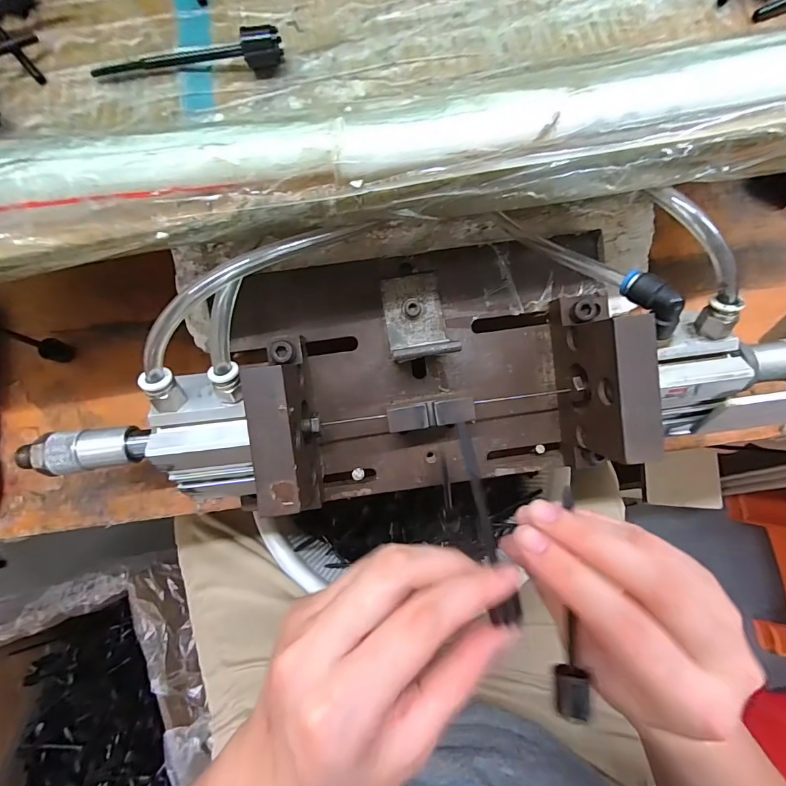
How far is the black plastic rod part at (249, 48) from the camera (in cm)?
18.3
